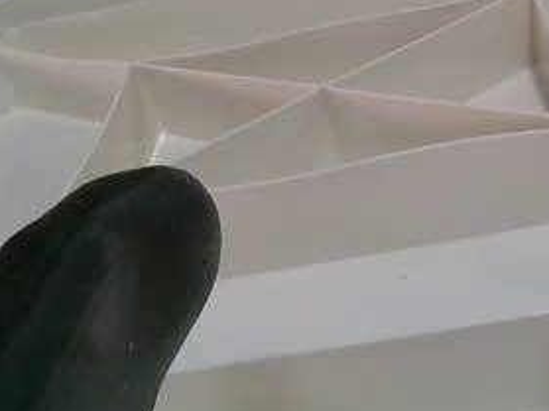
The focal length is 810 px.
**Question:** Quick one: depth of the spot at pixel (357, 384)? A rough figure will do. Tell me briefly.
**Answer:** About 18 centimeters.

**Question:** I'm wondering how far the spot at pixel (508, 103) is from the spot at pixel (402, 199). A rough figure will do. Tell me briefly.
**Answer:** roughly 7 centimeters

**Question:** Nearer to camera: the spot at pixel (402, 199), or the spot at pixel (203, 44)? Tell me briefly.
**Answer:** The spot at pixel (402, 199) is nearer.

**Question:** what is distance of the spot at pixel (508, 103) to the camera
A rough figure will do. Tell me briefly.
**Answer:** Depth: 27 centimeters.

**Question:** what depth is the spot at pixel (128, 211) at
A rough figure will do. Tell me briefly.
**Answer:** Its depth is about 9 centimeters.

